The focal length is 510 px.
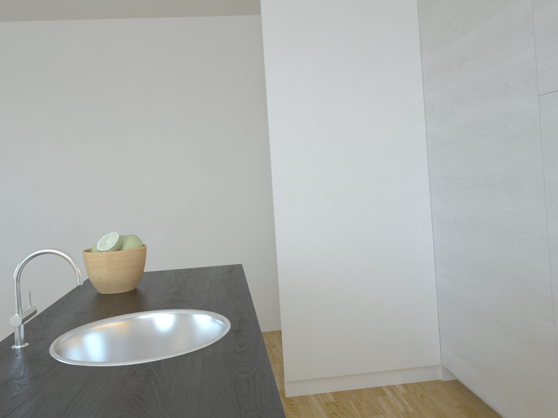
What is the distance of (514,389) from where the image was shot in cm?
237

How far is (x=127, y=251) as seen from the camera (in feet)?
5.40

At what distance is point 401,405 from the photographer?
9.43 feet

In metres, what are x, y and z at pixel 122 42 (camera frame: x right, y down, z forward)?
(-1.30, -1.38, 4.14)

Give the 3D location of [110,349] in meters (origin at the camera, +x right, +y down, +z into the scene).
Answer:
(-0.43, 0.36, 1.32)

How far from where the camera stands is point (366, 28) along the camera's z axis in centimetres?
300

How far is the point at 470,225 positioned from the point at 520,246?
0.44 m

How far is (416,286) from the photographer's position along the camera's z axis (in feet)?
10.2

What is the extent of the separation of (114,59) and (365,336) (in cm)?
294

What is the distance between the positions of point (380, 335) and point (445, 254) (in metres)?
0.62

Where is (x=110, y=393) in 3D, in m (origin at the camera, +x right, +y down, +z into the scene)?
(-0.28, 0.30, 0.87)

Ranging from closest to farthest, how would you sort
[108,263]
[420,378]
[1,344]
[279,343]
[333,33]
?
[1,344] < [108,263] < [333,33] < [420,378] < [279,343]

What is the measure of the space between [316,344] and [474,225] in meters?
1.15

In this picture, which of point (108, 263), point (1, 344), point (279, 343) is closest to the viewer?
point (1, 344)

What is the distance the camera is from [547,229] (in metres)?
2.01

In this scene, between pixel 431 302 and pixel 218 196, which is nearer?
pixel 431 302

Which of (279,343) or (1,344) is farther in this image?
(279,343)

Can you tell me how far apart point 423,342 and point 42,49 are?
363 centimetres

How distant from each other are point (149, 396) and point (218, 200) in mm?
3490

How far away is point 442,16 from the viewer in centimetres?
272

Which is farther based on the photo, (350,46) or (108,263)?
(350,46)

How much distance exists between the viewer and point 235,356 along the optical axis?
1.00 metres

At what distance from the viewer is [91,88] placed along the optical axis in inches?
163
